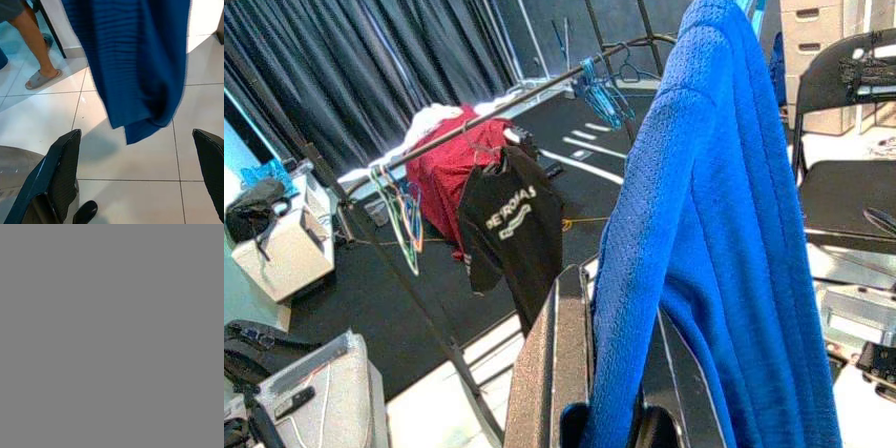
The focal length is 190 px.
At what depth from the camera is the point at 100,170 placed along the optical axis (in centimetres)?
83.8

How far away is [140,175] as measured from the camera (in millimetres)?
798

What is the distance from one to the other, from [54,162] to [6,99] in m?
1.30

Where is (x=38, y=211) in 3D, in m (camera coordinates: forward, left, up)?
(0.069, 0.026, -0.036)

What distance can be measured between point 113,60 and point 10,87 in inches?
52.34

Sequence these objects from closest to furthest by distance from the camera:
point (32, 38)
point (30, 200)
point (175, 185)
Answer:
point (30, 200) < point (175, 185) < point (32, 38)

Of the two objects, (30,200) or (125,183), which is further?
(125,183)

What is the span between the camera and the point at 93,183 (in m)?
0.81

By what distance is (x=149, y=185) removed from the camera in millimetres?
775

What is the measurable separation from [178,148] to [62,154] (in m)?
0.83

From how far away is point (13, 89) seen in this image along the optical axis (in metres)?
1.26

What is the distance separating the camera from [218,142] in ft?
0.28

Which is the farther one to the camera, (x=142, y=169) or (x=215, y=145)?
(x=142, y=169)

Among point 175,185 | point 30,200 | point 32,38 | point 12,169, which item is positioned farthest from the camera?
point 32,38

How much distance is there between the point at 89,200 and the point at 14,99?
31.49 inches

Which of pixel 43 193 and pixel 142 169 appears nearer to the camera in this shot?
pixel 43 193

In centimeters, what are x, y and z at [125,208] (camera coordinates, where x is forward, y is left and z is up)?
(75.7, -5.5, -39.0)

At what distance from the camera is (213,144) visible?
8.4 cm

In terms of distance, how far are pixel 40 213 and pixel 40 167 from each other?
0.02m

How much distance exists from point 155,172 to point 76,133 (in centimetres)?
76.8

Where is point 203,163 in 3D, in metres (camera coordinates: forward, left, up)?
(0.093, -0.046, -0.026)

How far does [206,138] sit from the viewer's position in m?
0.09

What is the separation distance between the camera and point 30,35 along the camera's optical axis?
105.4 centimetres
